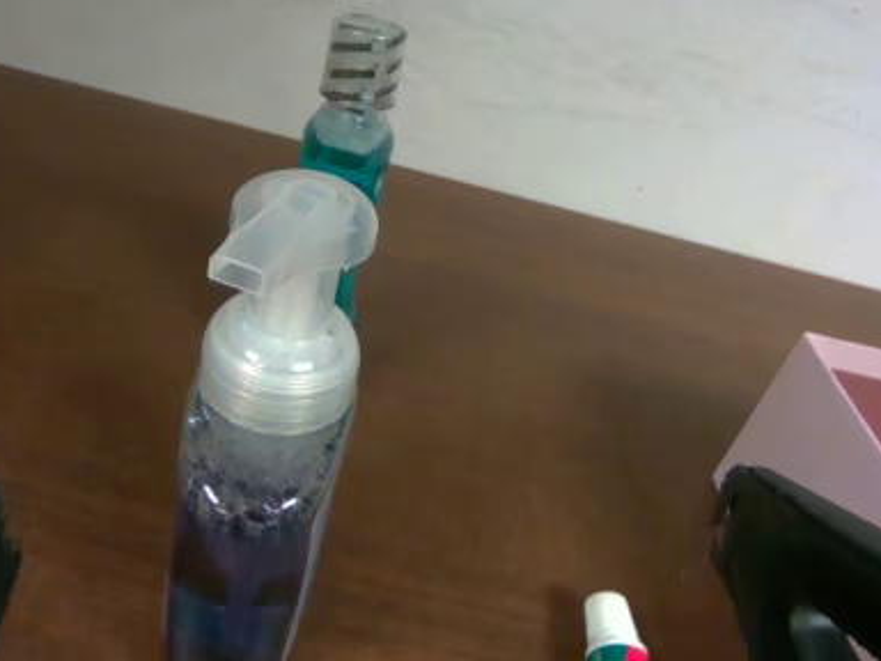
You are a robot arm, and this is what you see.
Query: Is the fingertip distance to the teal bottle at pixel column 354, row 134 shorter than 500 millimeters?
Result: Yep.
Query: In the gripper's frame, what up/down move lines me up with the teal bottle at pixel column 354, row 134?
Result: Down 20 millimeters.
